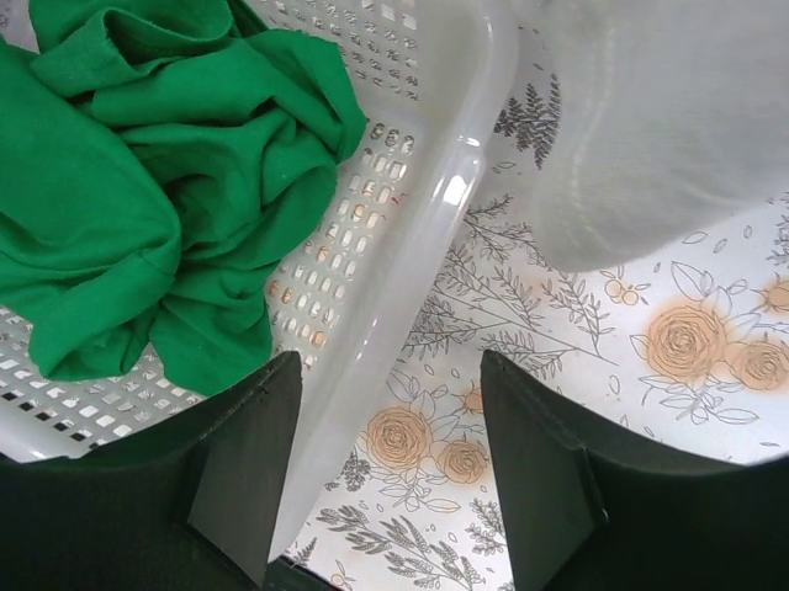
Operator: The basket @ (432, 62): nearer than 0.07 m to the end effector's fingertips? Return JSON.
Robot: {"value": false}
